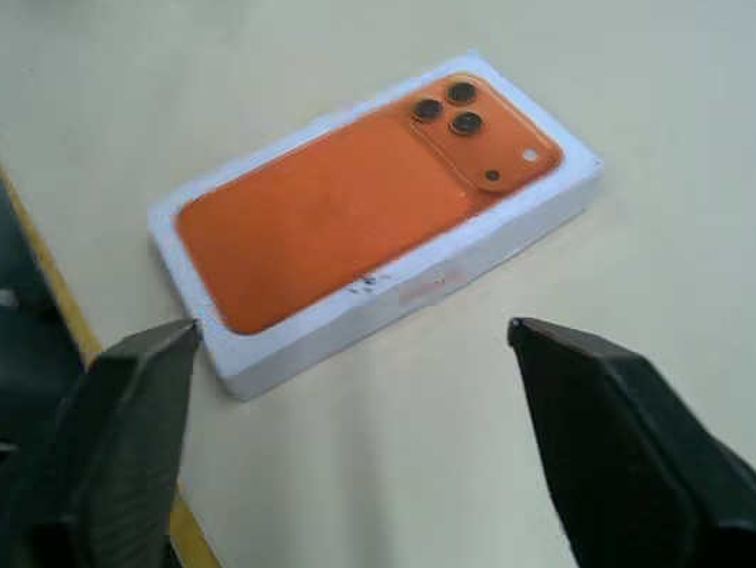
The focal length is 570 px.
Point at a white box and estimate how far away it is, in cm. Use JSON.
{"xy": [255, 362], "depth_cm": 18.9}
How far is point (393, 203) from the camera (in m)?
0.217
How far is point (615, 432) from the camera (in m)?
0.068
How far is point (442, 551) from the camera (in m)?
0.173
